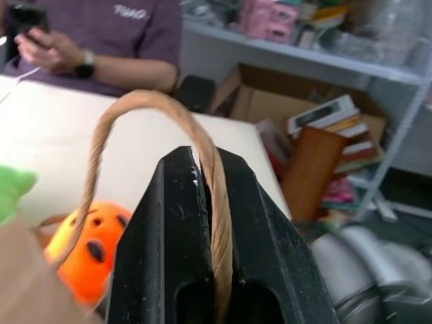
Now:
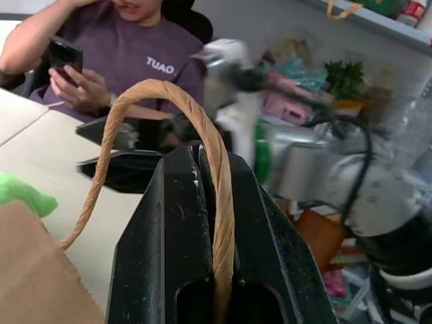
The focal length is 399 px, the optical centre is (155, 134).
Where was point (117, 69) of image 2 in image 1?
[86, 23]
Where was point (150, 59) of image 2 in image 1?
[118, 7]
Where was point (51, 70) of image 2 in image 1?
[18, 38]
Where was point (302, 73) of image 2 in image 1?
out of view
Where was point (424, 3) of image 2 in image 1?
out of view
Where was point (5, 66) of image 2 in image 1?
out of view
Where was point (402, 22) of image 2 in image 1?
out of view
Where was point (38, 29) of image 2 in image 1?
out of view
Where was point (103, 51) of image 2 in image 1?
[68, 7]
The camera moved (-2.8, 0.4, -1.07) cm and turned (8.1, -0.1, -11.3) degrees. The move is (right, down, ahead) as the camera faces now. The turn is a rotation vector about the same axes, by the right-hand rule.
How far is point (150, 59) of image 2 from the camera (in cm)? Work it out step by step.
In image 1: (118, 7)
Lens distortion: small
With the camera's turn undone = (118, 7) rotated by (-8.1, 0.1, 11.3) degrees = (139, 62)
Shift in x = 139 − 150 = -11 px
Pixels from centre = 139 − 155 = -16 px
Depth = (focal length × move right − pixels from centre × move ahead) ÷ shift = (399 × (-2.8) − (-16) × (-1.07)) ÷ (-11) = (-1117.2 − 17.12) ÷ (-11) = -1134.32 ÷ (-11) = 103.1 cm
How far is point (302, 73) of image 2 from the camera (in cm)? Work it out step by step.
In image 1: out of view, so can't triangulate
Estimated depth ≈ 145.4 cm
